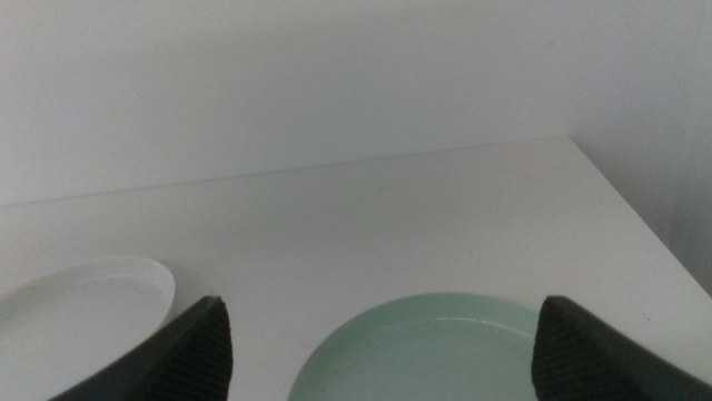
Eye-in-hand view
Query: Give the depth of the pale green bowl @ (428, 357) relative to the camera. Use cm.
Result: 33.3
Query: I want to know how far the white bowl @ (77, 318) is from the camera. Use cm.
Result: 43.0
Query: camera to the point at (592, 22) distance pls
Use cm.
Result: 55.8
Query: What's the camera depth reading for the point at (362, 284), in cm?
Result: 41.6
